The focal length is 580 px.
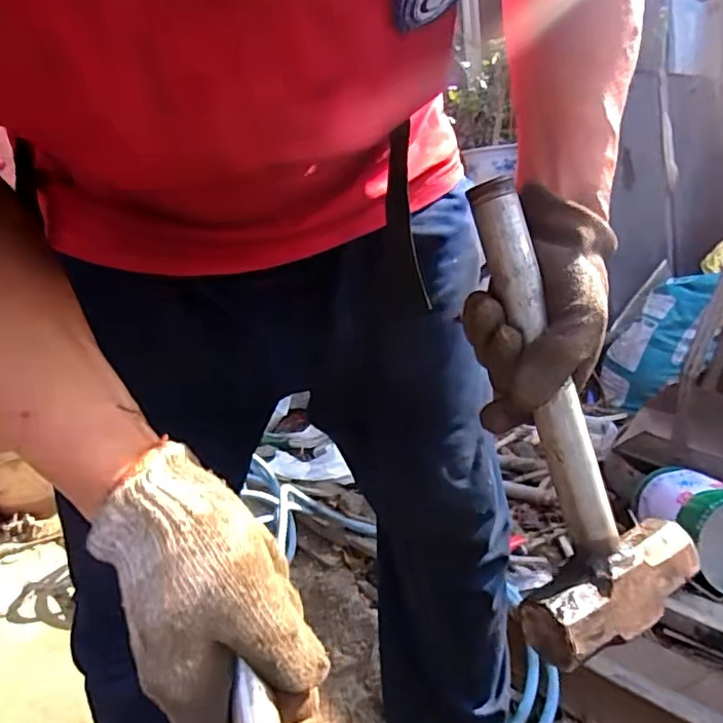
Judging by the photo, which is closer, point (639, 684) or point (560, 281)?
point (560, 281)

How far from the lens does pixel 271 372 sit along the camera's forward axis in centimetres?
57.2

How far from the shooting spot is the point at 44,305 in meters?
0.322

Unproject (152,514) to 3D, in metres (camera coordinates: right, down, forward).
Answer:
(-0.093, 0.068, 0.258)

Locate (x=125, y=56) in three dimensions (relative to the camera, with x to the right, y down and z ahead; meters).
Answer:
(-0.079, -0.103, 0.195)

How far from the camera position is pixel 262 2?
0.613 feet

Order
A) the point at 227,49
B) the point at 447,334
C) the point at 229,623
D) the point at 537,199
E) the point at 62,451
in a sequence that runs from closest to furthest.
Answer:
the point at 227,49 < the point at 229,623 < the point at 62,451 < the point at 537,199 < the point at 447,334

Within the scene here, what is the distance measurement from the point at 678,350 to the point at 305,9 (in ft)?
5.077

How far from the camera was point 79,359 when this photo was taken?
310 millimetres

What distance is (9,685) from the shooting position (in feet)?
3.255

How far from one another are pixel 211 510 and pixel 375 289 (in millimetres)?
336

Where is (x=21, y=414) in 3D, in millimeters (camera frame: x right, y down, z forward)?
(-165, 26, 281)

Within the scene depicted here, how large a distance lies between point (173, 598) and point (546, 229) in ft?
1.058

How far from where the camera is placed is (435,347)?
1.795 ft

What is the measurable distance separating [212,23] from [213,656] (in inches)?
9.62

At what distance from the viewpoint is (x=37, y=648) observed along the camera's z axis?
1.064m

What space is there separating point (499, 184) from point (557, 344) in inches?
4.43

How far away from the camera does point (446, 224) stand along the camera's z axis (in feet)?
1.739

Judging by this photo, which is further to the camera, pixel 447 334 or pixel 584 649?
pixel 447 334

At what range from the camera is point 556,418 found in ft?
1.293

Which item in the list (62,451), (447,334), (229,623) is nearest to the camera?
(229,623)

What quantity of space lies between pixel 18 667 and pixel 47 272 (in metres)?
1.013

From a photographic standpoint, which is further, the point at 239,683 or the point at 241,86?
the point at 239,683
